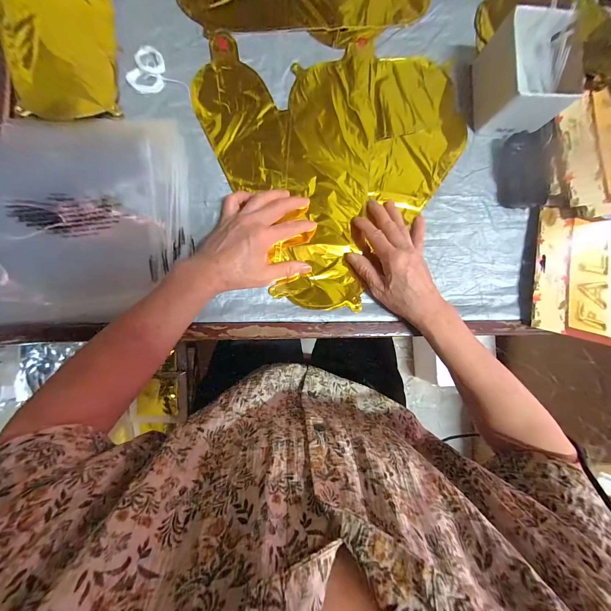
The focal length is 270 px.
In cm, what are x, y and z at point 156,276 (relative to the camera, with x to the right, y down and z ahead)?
(-18.8, -3.6, 34.1)

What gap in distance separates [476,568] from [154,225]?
0.454 m

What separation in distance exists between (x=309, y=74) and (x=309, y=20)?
0.090 m

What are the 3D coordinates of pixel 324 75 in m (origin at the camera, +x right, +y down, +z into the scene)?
(0.027, -0.338, 0.398)

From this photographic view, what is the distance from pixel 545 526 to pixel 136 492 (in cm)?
33.2

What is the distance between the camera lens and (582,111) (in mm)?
386

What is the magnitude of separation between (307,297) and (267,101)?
0.951 feet

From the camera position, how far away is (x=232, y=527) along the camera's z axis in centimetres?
19.0

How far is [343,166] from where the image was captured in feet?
1.289

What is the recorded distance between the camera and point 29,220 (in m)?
0.329

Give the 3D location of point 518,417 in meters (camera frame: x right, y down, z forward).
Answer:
(0.249, 0.131, 0.316)

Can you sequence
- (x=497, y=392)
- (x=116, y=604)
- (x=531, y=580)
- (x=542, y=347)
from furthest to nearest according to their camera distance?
1. (x=542, y=347)
2. (x=497, y=392)
3. (x=531, y=580)
4. (x=116, y=604)

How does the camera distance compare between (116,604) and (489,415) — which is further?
(489,415)

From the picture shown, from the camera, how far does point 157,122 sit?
0.363m

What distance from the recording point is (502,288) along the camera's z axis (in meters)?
0.401

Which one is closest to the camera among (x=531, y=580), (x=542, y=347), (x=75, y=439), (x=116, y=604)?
(x=116, y=604)

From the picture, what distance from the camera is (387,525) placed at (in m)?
0.202

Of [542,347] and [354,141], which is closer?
[354,141]

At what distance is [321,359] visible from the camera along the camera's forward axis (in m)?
0.609

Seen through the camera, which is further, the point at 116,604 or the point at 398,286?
the point at 398,286

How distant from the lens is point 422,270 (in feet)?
1.123

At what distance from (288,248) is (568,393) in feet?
3.046

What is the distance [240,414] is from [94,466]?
129mm
